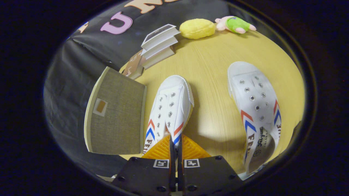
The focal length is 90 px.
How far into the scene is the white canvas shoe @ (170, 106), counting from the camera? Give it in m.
Close to 0.144 meters.

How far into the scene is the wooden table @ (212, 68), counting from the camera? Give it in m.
Close to 0.223 meters.

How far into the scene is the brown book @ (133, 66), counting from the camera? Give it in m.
Close to 0.404 meters.

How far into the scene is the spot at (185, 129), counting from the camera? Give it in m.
Close to 0.204 meters.

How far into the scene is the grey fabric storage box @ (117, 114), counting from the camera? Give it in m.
Close to 0.198 meters.

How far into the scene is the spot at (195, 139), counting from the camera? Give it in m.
Close to 0.183 meters.

